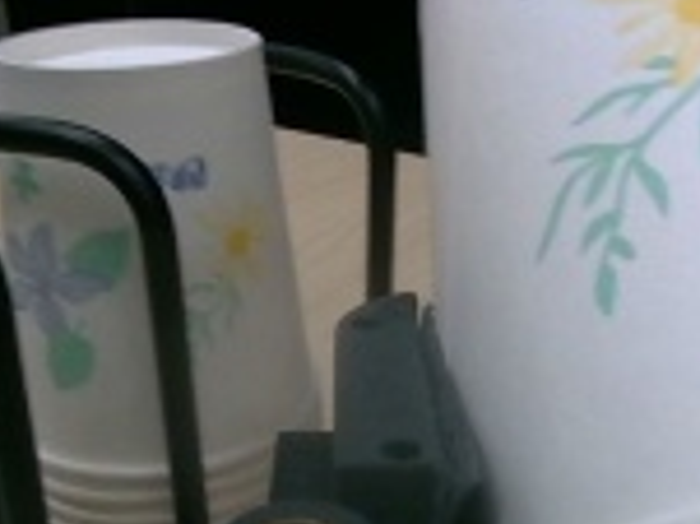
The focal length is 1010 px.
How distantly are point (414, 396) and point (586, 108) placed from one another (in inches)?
1.17

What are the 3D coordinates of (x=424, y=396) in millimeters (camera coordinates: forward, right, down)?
(88, 7, 12)

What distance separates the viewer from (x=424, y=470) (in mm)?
76

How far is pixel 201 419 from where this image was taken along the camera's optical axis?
0.657 feet

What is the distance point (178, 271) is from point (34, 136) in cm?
3.2

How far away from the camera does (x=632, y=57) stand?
9.0 centimetres

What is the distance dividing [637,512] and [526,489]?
0.011 m

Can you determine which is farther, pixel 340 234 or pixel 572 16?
pixel 340 234

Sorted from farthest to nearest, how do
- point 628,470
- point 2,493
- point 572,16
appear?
point 2,493, point 572,16, point 628,470

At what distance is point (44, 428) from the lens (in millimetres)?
203

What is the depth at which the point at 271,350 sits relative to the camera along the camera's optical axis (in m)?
0.209

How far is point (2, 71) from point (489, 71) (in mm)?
116

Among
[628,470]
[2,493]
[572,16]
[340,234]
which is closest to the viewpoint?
[628,470]

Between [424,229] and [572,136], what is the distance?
405mm

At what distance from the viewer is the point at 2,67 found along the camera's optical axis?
0.617 feet

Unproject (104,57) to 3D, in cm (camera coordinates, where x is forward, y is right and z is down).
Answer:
(19.8, -4.8, -3.9)

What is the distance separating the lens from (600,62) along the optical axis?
3.59 inches

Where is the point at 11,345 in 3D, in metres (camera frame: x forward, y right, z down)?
(0.142, -0.048, 0.012)

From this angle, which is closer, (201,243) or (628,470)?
(628,470)

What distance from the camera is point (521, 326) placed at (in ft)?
0.284

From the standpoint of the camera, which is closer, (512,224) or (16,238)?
(512,224)

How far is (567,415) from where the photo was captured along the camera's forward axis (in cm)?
7.8

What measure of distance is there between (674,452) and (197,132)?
0.133 meters
